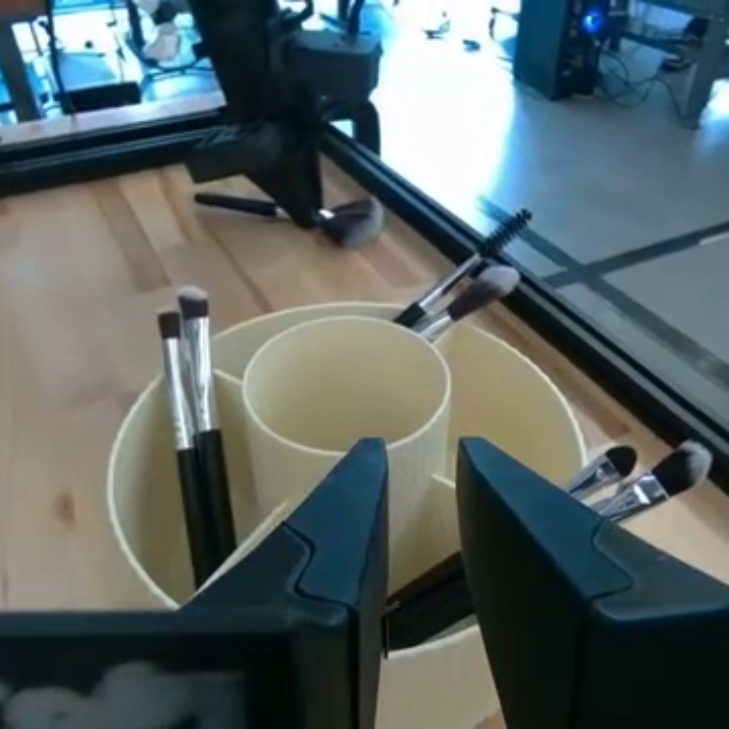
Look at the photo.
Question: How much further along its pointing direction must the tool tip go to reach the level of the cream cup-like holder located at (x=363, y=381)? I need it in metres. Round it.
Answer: Roughly 0.11 m.

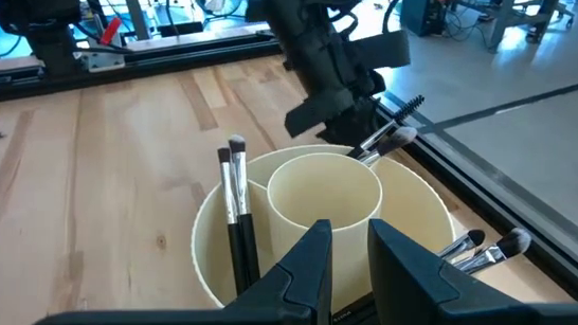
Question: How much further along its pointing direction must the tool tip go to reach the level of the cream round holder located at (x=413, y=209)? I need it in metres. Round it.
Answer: Roughly 0.11 m.

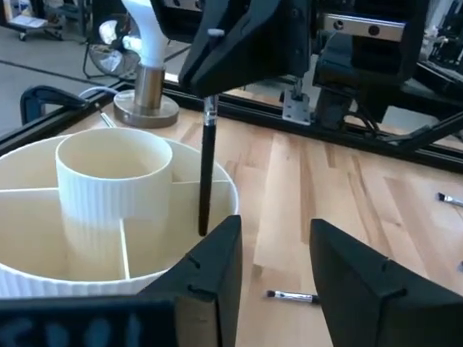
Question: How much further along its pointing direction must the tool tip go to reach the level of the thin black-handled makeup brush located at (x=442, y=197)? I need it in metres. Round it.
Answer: Roughly 0.33 m.

